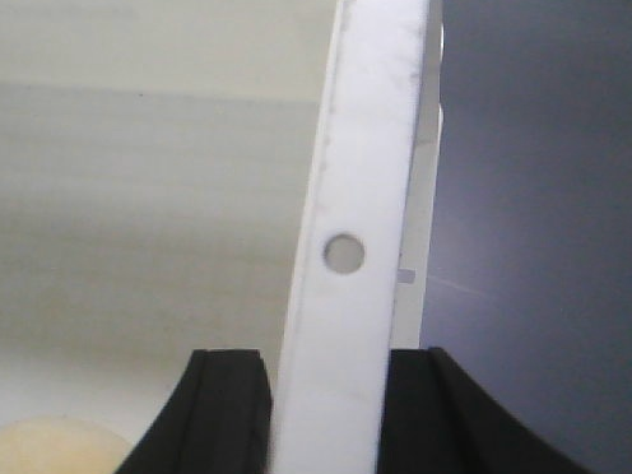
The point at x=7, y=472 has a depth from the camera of 27 centimetres.
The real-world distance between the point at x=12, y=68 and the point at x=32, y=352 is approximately 16 centimetres.
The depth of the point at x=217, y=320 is 33 centimetres.
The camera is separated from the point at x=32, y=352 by 34 centimetres.
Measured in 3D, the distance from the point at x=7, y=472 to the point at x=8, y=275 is 13 centimetres.
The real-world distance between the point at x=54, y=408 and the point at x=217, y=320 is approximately 9 centimetres.
